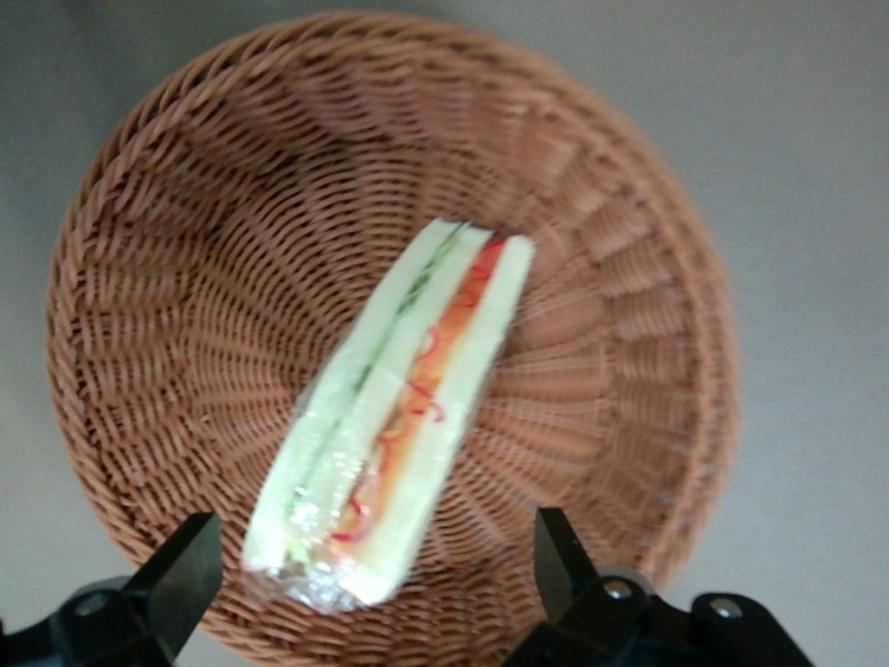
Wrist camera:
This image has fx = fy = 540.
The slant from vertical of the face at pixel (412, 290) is 41°.
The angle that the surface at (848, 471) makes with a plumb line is 90°.
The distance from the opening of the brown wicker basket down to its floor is 5.1 cm.
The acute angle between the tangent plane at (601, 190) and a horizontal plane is 62°.
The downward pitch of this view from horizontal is 76°.
